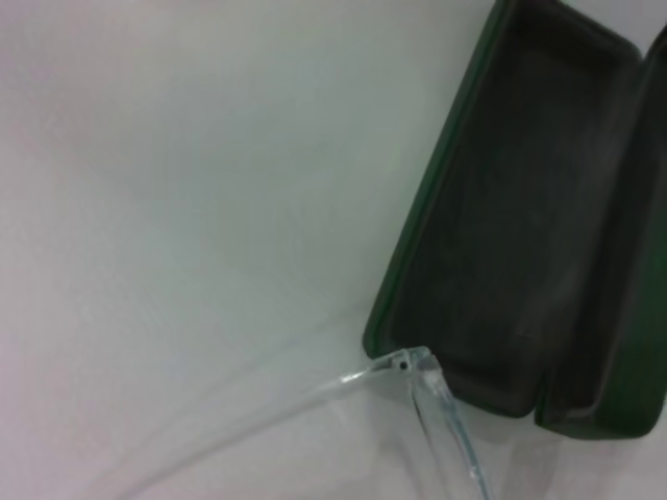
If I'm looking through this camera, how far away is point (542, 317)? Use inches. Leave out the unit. 9.2
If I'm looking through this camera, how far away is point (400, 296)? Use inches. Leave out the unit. 8.7
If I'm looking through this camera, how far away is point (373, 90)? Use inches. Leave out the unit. 9.2
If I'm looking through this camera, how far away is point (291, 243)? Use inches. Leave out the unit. 8.6
